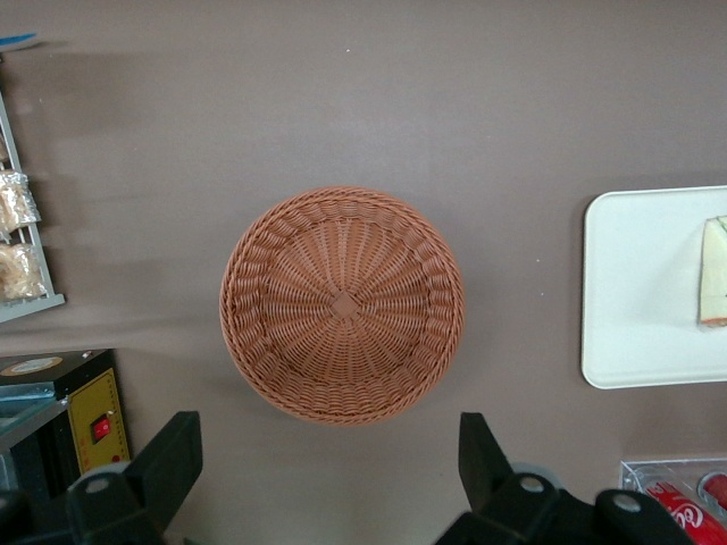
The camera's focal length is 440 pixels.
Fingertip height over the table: 16.4 inches
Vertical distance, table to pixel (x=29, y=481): 5.5 inches
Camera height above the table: 22.4 inches
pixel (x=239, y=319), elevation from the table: 1.6 inches
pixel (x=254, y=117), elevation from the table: 0.0 inches
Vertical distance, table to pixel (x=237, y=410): 0.0 inches
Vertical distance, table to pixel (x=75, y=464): 4.6 inches
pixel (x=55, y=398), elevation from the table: 4.8 inches
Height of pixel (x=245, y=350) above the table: 1.7 inches
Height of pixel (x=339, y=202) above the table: 1.6 inches
